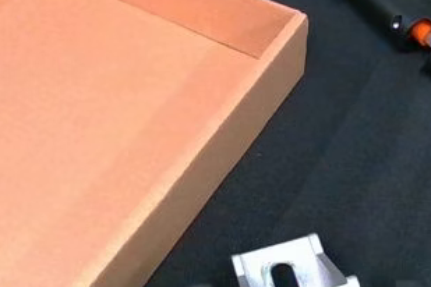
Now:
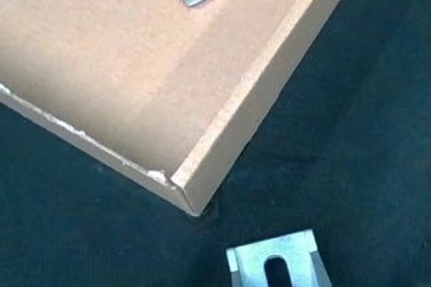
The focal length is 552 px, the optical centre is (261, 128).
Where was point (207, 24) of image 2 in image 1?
[72, 201]
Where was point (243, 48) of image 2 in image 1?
[107, 231]
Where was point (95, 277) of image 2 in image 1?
out of view
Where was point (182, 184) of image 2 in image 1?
out of view
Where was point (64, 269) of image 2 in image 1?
out of view
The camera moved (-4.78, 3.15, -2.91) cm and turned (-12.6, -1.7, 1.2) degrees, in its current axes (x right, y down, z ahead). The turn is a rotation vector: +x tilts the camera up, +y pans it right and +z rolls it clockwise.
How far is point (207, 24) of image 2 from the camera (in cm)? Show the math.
Match in image 1: (72, 201)
Lens distortion: small
Without the rotation = (72, 201) rotated by (12.6, 1.7, -1.2) degrees = (91, 83)
Parallax in x = 91 - 207 = -116 px
Pixels from centre = 91 - 261 = -170 px
Depth = (focal length · move right - pixels from centre · move ahead) / parallax = (552 · (-4.78) - (-170) · (-2.91)) / (-116) = (-2638.56 - 494.7) / (-116) = -3133.26 / (-116) = 27.0 cm
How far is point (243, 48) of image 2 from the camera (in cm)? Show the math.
Match in image 1: (107, 231)
Lens distortion: small
Without the rotation = (107, 231) rotated by (12.6, 1.7, -1.2) degrees = (128, 111)
Parallax in x = 128 - 243 = -115 px
Pixels from centre = 128 - 261 = -133 px
Depth = (focal length · move right - pixels from centre · move ahead) / parallax = (552 · (-4.78) - (-133) · (-2.91)) / (-115) = (-2638.56 - 387.03) / (-115) = -3025.59 / (-115) = 26.3 cm
